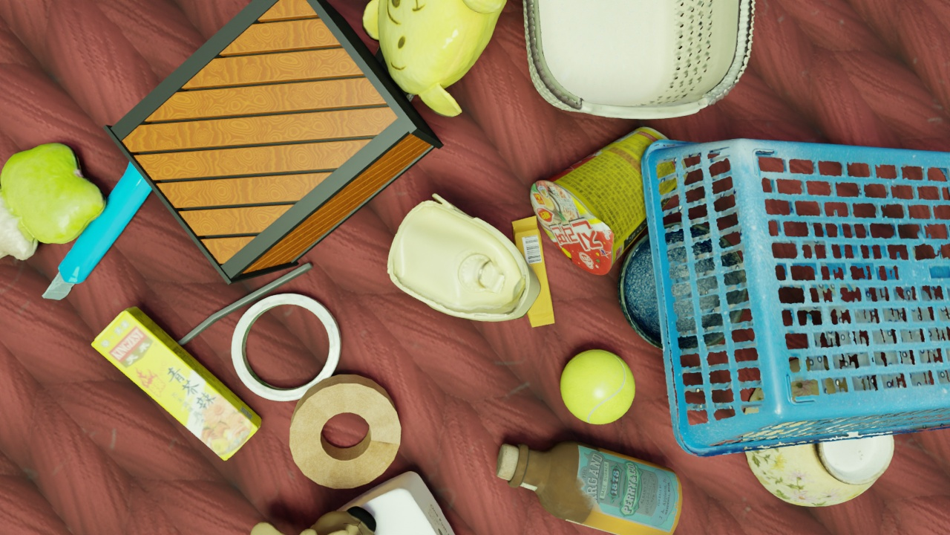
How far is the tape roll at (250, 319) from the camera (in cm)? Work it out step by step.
Endpoints: (230, 347), (341, 347)
Physical size ≈ 9.8 cm
Size in pixels = 341 − 230 = 111 px
Focal length ≈ 680 px
Distance from the camera = focal length × physical size / size in pixels = 680 × 9.8 / 111 = 60.0 cm
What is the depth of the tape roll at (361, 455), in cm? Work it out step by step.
Endpoints: (344, 374), (344, 488)
Physical size ≈ 9.9 cm
Size in pixels = 488 − 374 = 114 px
Distance from the camera = focal length × physical size / size in pixels = 680 × 9.9 / 114 = 59.1 cm
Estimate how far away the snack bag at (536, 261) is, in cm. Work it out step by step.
Endpoints: (524, 218), (542, 326)
Physical size ≈ 10.0 cm
Size in pixels = √((542 − 524)² + (326 − 218)²) = 109 px
Distance from the camera = focal length × physical size / size in pixels = 680 × 10.0 / 109 = 62.4 cm
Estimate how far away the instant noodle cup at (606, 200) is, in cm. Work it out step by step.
Endpoints: (532, 207), (666, 138)
Physical size ≈ 13.4 cm
Size in pixels = √((666 − 532)² + (207 − 138)²) = 151 px
Distance from the camera = focal length × physical size / size in pixels = 680 × 13.4 / 151 = 60.3 cm
